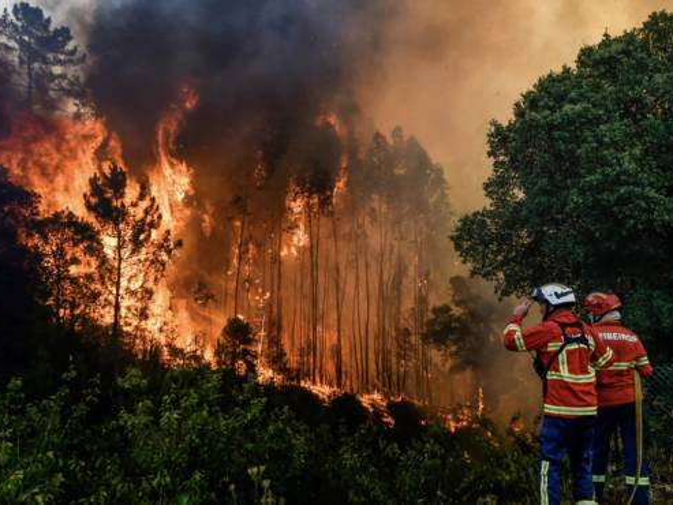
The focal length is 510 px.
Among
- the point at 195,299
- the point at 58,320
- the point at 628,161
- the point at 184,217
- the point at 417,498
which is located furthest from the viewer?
the point at 184,217

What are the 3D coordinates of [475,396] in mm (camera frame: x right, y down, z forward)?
(14634, 15160, 54570)

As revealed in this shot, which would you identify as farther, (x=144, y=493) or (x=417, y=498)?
(x=417, y=498)

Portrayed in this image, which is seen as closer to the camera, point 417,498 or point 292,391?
point 417,498

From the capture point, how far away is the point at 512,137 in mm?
17342

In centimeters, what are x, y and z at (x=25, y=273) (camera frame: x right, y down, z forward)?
(-1907, 129, 3112)

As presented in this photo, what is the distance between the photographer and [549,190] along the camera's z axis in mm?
16061

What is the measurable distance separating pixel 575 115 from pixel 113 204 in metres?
33.8

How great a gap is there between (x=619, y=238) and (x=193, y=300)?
48.6 meters

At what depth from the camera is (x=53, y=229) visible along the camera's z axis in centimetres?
3404

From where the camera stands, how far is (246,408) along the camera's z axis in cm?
773

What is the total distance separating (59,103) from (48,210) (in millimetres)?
22019

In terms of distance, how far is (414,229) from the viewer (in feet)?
224

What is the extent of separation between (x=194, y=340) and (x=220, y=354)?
53.5ft

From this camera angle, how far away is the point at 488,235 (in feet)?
61.1

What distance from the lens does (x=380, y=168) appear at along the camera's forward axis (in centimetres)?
6521

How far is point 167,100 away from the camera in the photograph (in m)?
66.1

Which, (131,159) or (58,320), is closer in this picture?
(58,320)

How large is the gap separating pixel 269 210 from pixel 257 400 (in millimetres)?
55810

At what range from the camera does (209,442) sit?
21.8ft

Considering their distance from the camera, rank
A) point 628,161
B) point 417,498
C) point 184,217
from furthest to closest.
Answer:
point 184,217 > point 628,161 > point 417,498

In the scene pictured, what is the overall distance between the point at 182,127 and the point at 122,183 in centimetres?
2794

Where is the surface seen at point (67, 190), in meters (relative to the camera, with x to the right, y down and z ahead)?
(-24.87, -5.74, 47.04)
